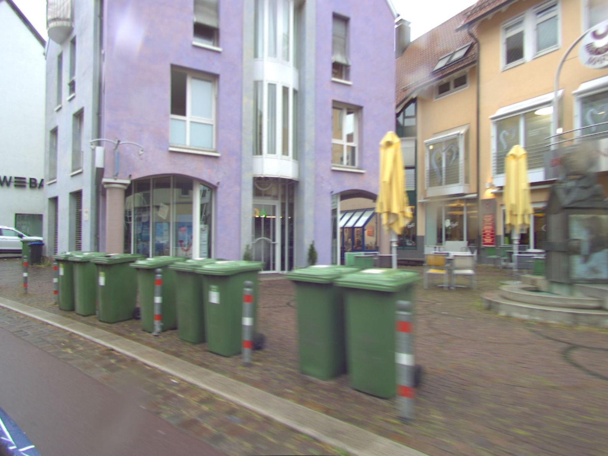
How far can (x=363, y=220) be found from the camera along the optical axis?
21.8 metres

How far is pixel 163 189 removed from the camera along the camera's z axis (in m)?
14.2

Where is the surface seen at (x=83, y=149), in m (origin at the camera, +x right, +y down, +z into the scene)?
(-7.65, -2.62, 12.95)

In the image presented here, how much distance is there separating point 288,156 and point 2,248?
1698 centimetres

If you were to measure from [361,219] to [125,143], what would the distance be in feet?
49.5

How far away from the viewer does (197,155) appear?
1009 cm

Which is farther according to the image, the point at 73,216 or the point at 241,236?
the point at 73,216

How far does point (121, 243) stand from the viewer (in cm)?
926

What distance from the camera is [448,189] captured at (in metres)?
18.3

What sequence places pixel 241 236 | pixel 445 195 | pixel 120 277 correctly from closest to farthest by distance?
pixel 120 277
pixel 241 236
pixel 445 195

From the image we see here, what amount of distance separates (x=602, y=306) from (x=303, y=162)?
831 centimetres

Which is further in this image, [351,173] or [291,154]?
[351,173]

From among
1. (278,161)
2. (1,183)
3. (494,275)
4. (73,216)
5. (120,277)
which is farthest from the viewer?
(1,183)

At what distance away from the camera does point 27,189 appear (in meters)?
23.8

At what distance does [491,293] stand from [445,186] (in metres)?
10.7

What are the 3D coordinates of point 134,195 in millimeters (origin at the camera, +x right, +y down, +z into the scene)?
(-5406, -1017, 12004)

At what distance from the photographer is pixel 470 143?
1794 centimetres

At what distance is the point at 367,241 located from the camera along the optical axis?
22.3 m

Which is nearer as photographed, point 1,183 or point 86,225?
point 86,225

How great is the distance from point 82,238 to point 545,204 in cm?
1474

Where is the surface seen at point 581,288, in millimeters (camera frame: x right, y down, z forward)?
(4333, 916, 6004)

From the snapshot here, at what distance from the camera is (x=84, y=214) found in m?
12.6

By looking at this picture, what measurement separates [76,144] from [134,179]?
6.46 meters
